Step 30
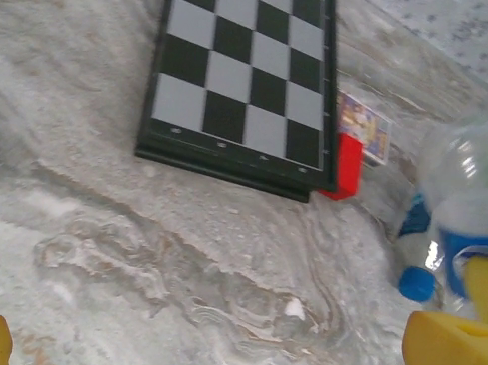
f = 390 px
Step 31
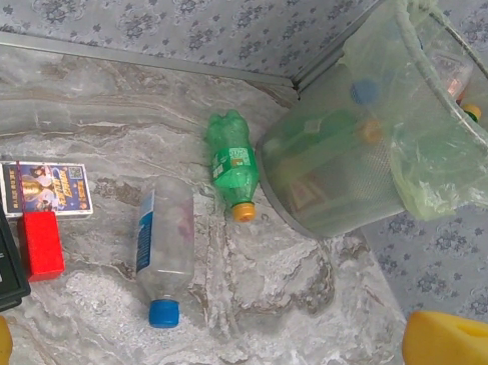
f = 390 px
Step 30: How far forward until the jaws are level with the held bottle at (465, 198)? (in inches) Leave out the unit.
3.3

